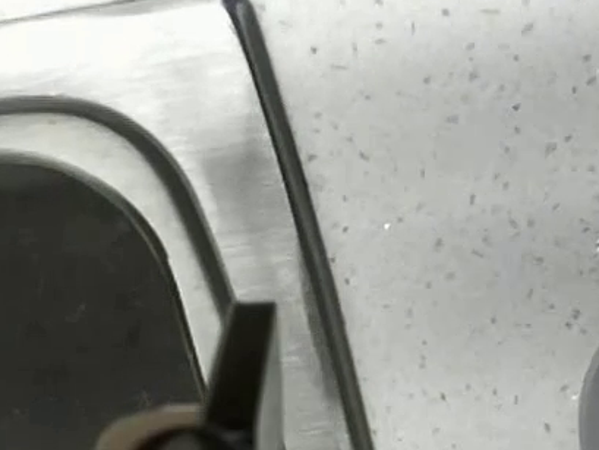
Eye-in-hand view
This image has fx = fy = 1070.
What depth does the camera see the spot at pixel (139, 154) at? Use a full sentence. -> From the lens, the spot at pixel (139, 154) is about 13.1 in away.
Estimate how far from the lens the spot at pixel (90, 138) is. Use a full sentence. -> The estimated depth of the spot at pixel (90, 138) from the camera is 13.1 in.
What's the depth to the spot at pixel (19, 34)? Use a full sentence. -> The scene depth at the spot at pixel (19, 34) is 12.6 in.
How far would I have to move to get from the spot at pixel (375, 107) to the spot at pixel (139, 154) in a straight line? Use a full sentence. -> Taking depth into account, the spot at pixel (375, 107) and the spot at pixel (139, 154) are 2.9 in apart.
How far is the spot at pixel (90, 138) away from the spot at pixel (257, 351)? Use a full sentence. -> Measured in 3D, the distance from the spot at pixel (90, 138) to the spot at pixel (257, 351) is 8.1 in.
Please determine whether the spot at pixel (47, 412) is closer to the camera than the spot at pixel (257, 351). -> No.
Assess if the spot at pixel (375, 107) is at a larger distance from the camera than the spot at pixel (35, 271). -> No.
